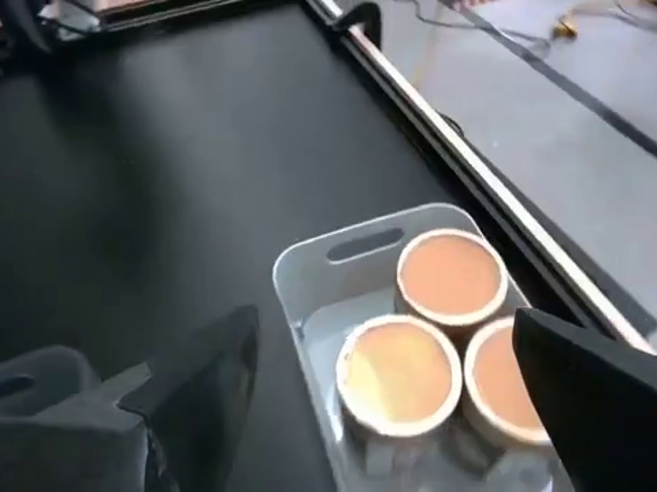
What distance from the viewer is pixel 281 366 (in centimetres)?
33.2

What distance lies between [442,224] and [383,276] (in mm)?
65

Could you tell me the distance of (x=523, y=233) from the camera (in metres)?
0.369

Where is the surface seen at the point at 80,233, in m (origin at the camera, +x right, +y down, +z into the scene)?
(-0.235, -0.012, 0.429)

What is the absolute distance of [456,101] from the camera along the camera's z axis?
2.109 m

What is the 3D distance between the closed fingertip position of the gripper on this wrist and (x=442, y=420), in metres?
0.109

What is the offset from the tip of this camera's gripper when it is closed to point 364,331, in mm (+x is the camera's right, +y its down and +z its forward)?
(3, 24, 114)

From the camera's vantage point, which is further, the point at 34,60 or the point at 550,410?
the point at 34,60

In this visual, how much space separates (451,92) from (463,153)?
6.269ft

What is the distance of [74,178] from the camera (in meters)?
0.476

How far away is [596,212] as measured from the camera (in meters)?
1.644

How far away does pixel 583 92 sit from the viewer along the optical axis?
2.085 metres

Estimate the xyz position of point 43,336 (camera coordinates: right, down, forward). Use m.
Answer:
(-0.228, 0.073, 0.363)

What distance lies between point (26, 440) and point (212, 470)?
0.152 ft

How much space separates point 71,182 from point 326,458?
384 mm

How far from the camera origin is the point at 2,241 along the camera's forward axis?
430 mm

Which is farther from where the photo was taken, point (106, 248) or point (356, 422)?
point (106, 248)

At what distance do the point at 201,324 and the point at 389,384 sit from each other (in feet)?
0.662

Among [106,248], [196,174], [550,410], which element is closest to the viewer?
[550,410]

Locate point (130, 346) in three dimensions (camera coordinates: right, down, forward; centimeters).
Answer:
(-15.4, 7.9, 35.2)

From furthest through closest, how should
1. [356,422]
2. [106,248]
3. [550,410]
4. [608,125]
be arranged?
[608,125] → [106,248] → [356,422] → [550,410]

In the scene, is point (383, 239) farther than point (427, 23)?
No

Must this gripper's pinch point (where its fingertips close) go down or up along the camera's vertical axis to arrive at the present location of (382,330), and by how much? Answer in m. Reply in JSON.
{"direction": "down", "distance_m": 0.024}

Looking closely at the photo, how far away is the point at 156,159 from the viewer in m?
0.484

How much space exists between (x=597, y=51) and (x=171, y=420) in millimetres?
2880

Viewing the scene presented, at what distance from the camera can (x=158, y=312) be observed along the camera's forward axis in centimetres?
36.9

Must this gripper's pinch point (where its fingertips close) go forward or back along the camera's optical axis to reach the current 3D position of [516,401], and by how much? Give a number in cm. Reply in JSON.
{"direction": "forward", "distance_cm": 8.0}
